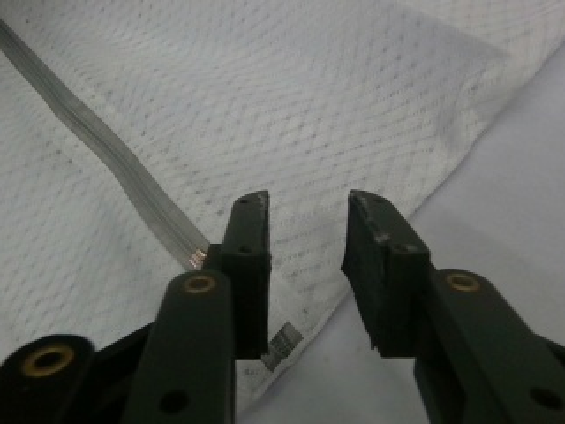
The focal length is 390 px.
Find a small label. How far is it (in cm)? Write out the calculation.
Location: (285, 341)
Opposite edges: (265, 364), (295, 329)
Size in the image = sqrt((295 - 265)**2 + (364 - 329)**2) = 46 px
Physical size ~ 1.5 cm
Depth = focal length * physical size / size in the image = 390 * 1.5 / 46 = 12.7 cm
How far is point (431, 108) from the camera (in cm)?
14.9
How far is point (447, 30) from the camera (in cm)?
16.0
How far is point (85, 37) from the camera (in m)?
0.21
